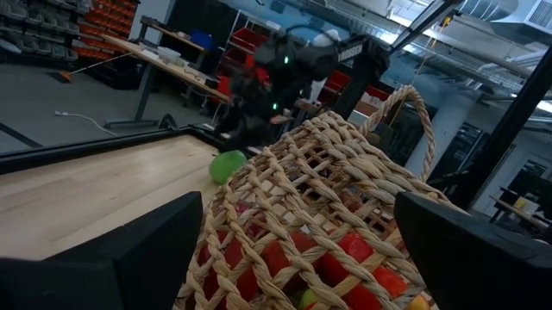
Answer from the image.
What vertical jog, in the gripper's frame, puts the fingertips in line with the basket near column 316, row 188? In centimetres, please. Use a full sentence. The gripper's vertical error to the basket near column 316, row 188, expressed in its own frame, is 2.2 cm down.
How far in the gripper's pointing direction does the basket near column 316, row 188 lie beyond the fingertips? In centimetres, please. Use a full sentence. Depth-wise, along the approach, the basket near column 316, row 188 lies in front of the fingers by 6.2 cm.
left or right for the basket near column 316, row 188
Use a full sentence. For alignment with the basket near column 316, row 188, the direction of travel is right.
